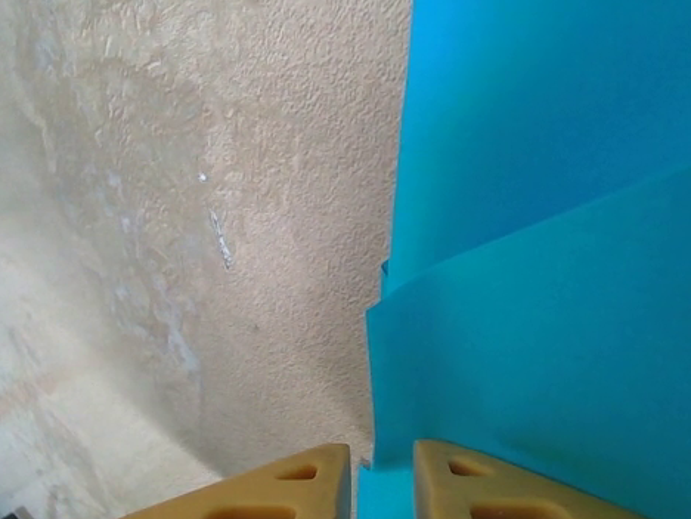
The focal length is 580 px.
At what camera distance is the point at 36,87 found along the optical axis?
14.3 cm

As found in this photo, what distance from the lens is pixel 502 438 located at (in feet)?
0.267

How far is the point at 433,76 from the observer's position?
0.066 metres

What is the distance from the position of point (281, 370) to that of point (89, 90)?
2.78 inches

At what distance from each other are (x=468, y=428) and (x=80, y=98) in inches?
4.16

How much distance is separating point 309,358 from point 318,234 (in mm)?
26

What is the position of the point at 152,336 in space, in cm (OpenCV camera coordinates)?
(-4.9, 2.0, 15.1)

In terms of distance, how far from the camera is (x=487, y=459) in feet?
0.268

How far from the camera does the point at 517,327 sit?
7.3 cm

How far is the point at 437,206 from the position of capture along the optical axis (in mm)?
73

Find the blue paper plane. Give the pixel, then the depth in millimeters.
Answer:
[625,275], 62 millimeters

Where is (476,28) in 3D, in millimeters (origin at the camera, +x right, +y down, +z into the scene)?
(14, -25, 61)

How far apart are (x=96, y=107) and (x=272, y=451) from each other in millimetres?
82

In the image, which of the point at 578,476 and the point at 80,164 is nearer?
the point at 578,476

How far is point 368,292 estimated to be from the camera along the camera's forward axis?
8.7 centimetres

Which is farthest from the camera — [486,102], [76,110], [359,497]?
[76,110]

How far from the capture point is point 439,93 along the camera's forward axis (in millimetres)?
67

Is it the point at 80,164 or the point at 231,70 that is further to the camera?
the point at 80,164
